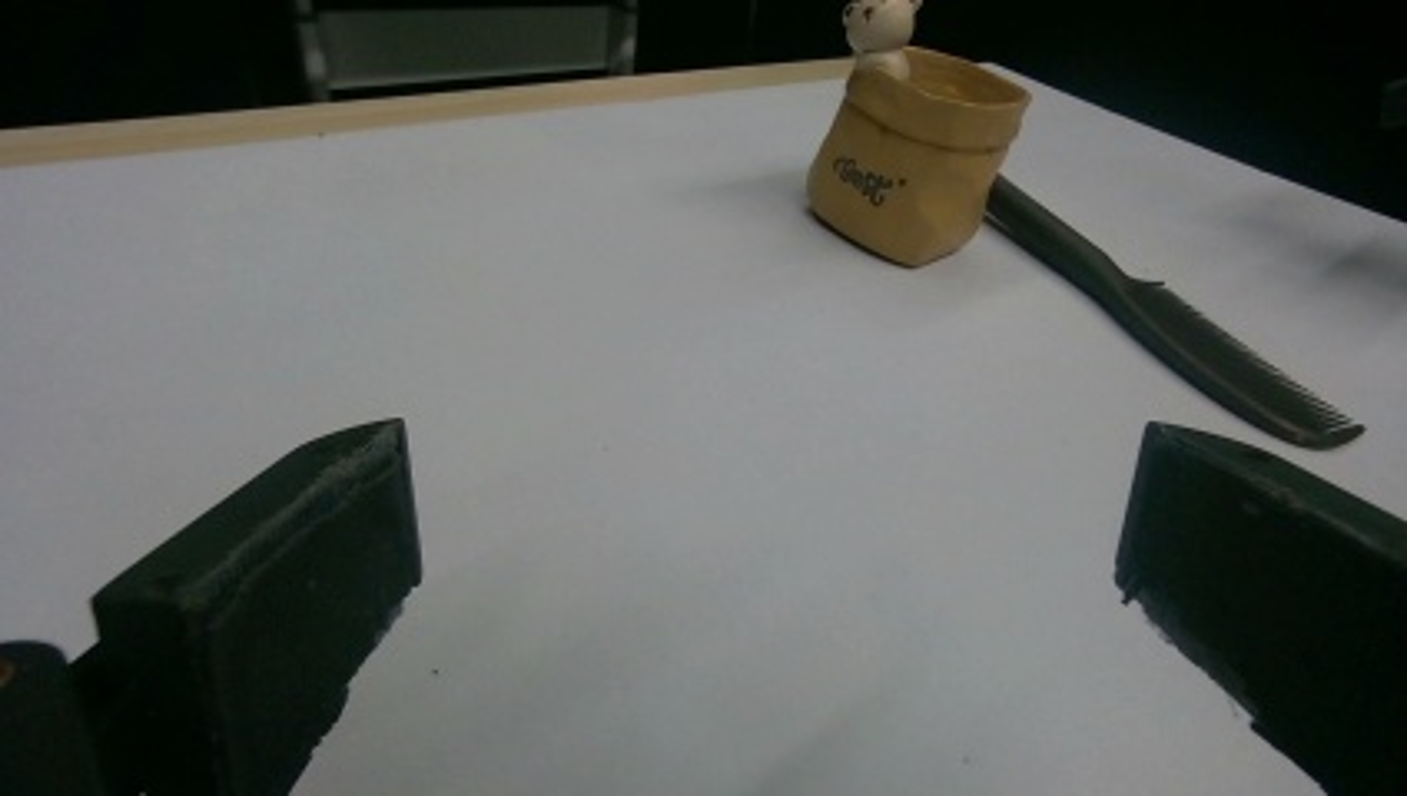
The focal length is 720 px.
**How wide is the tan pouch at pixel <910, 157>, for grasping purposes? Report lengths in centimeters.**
Best guess: 7.4 centimeters.

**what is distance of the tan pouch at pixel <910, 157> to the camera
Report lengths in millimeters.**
The tan pouch at pixel <910, 157> sits about 306 millimeters away.

